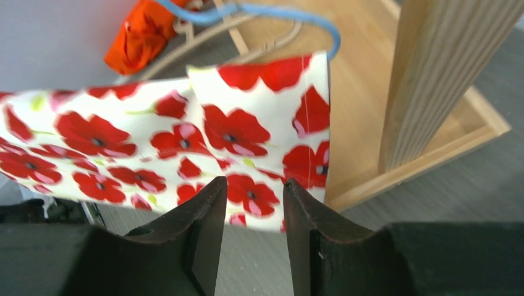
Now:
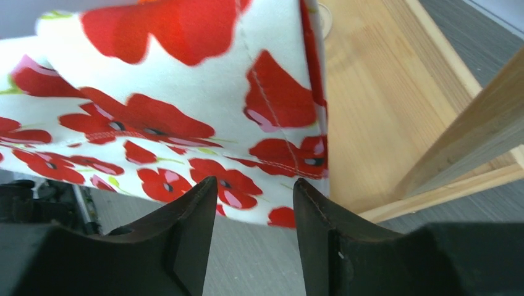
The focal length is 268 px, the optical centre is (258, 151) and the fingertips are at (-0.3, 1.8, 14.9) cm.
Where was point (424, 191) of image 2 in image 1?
[404, 162]
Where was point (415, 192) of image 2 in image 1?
[394, 162]
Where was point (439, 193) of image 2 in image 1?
[419, 162]
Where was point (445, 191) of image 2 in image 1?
[425, 159]
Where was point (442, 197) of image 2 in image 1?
[423, 165]
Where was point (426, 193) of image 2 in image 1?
[407, 164]
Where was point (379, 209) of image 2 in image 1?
[366, 184]
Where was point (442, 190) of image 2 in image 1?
[422, 159]
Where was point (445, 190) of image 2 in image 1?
[424, 159]
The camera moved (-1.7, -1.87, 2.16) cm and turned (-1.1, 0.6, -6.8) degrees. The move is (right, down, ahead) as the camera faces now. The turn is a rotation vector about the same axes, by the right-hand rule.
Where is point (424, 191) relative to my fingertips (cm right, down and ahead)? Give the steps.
Match in image 1: (404, 162)
Lens distortion: small
Corrected for the turn = (404, 162) rotated by (1.1, -0.6, 6.8) degrees = (398, 174)
Disparity in x = 398 - 424 = -26 px
Pixels from centre = 398 - 258 = 140 px
Depth = (focal length · move right - pixels from centre · move ahead) / disparity = (268 · (-1.7) - 140 · 2.16) / (-26) = (-455.6 - 302.4) / (-26) = -758 / (-26) = 29.2 cm
Right of the camera = (x - centre x) · depth / focal length = (424 - 258) · 29.2 / 268 = 18.1 cm
Down from the camera = (y - centre y) · depth / focal length = (191 - 151) · 29.2 / 268 = 4.4 cm
From the fingertips = (right, down, depth) - fingertips = (18.1, 4.4, 29.2) - (-0.3, 1.8, 14.9) = (18.4, 2.6, 14.3) cm
Between the fingers? no
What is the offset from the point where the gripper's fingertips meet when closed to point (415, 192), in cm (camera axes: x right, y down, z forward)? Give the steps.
Match in image 1: (394, 162)
Lens distortion: small
Corrected for the turn = (394, 162) rotated by (1.1, -0.6, 6.8) degrees = (388, 173)
Disparity in x = 388 - 415 = -27 px
Pixels from centre = 388 - 258 = 130 px
Depth = (focal length · move right - pixels from centre · move ahead) / disparity = (268 · (-1.7) - 130 · 2.16) / (-27) = (-455.6 - 280.8) / (-27) = -736.4 / (-27) = 27.3 cm
Right of the camera ≈ 16.1 cm
Down from the camera ≈ 4.3 cm
From the fingertips = (right, down, depth) - fingertips = (16.1, 4.3, 27.3) - (-0.3, 1.8, 14.9) = (16.4, 2.5, 12.4) cm
Between the fingers? no
